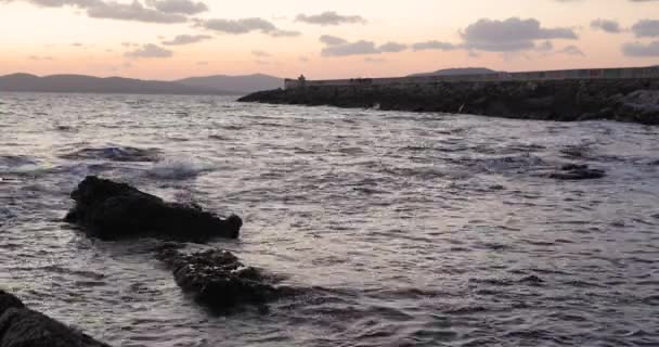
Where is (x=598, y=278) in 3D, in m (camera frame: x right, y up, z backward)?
(3.26, -1.27, -8.10)

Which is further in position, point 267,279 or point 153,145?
point 153,145

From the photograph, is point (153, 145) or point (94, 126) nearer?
point (153, 145)

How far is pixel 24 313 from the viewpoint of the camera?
15.3 ft

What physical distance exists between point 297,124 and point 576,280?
38218mm

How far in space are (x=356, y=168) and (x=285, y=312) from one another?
1358cm

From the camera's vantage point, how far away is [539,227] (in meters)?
11.4

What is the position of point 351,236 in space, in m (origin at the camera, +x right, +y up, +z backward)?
(0.35, -1.00, -10.56)

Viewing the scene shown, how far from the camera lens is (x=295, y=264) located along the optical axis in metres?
8.77

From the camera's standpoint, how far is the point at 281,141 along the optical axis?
99.8ft

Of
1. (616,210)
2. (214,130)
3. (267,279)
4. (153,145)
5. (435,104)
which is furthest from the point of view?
(435,104)

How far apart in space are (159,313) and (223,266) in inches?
52.0

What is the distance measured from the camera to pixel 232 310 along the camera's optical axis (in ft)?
22.2

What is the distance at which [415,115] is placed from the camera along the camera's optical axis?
200 ft

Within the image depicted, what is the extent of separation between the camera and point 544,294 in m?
7.44

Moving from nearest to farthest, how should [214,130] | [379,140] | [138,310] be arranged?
[138,310]
[379,140]
[214,130]

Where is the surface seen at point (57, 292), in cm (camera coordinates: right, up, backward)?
(-298, -130, -733)

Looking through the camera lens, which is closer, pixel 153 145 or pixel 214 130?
pixel 153 145

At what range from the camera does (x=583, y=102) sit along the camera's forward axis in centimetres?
5103

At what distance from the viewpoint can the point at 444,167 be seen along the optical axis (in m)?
20.6

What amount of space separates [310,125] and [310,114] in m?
19.0

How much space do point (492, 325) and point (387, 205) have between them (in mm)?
7362

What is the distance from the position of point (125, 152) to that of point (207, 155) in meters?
2.78
